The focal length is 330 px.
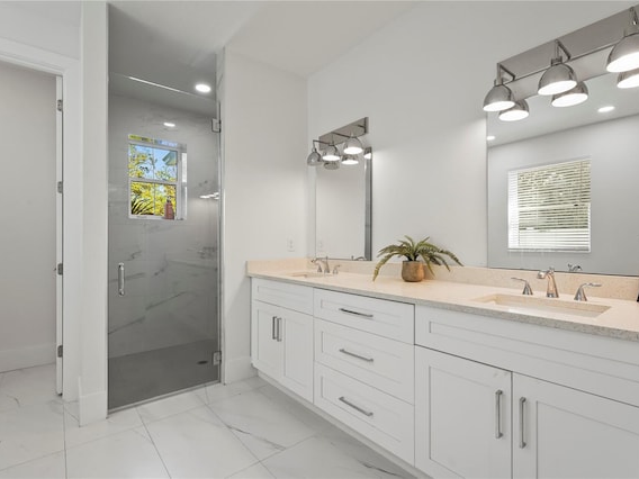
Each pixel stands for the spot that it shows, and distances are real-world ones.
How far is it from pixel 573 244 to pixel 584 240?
0.16ft

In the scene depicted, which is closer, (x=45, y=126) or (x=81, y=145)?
(x=81, y=145)

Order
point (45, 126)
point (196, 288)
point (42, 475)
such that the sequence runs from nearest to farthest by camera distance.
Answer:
point (42, 475) < point (196, 288) < point (45, 126)

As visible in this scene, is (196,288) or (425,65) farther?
(196,288)

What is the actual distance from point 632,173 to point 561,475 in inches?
49.1

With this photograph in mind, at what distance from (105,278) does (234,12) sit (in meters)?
1.99

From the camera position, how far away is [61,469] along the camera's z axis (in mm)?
1677

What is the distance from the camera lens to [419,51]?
2267 millimetres

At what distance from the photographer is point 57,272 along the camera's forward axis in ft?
8.10

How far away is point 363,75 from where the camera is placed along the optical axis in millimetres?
2660

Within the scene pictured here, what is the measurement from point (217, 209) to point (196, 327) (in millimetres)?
964

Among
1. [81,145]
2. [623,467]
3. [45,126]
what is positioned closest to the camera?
[623,467]

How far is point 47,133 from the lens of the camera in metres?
3.15

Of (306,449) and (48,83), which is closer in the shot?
(306,449)

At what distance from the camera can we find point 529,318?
1.14 metres

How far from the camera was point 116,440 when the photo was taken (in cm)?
193

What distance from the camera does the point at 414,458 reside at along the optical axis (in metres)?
1.49

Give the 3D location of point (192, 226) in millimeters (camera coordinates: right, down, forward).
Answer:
(-999, -102, 2652)

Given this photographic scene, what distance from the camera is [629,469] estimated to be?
0.96 meters

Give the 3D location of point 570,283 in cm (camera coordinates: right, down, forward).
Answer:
(121, 21, 160)

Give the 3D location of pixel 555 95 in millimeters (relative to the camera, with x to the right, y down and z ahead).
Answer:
(1165, -714, 1645)

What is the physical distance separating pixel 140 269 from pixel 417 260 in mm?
1953

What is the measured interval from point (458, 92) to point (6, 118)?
3.73m
